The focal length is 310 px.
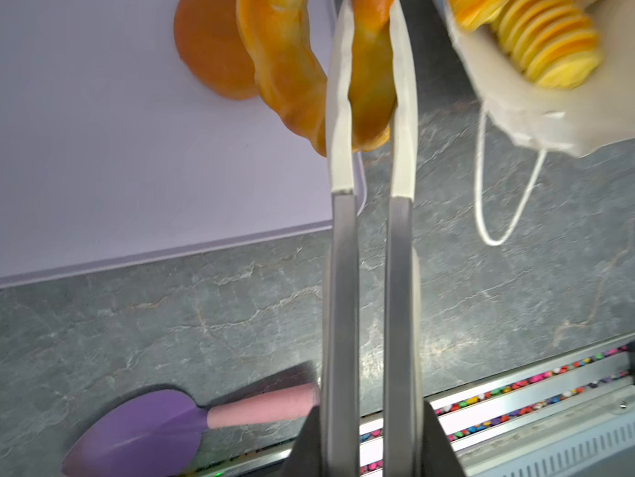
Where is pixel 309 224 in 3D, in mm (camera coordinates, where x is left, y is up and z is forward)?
(5, 13, 319)

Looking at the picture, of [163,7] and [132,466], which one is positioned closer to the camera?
[132,466]

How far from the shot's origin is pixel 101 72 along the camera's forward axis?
1.029 feet

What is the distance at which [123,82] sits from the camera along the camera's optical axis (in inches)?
12.37

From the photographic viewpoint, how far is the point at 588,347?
340mm

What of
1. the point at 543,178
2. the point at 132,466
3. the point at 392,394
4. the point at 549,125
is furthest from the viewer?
the point at 543,178

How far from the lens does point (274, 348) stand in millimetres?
312

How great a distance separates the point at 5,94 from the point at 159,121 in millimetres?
118

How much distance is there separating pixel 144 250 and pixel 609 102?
0.422 meters

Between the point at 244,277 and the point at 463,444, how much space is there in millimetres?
296

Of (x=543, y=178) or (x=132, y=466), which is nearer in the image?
(x=132, y=466)

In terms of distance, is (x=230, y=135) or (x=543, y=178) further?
(x=543, y=178)

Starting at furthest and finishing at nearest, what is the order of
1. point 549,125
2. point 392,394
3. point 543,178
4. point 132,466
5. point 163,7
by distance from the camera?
point 543,178 > point 163,7 > point 132,466 > point 549,125 > point 392,394

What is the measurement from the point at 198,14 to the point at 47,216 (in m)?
0.207

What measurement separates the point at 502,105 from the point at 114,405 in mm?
413

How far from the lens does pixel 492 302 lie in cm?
33.0

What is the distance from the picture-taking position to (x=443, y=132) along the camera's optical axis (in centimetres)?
34.0

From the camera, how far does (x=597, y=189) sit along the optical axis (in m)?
0.349

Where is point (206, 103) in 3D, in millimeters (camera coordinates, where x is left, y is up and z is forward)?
(102, 120, 318)

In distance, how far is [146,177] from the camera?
312mm

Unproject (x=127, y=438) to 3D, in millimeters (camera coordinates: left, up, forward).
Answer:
(162, -163, 292)

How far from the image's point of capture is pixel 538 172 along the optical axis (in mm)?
344

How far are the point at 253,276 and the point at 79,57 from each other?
0.236 meters
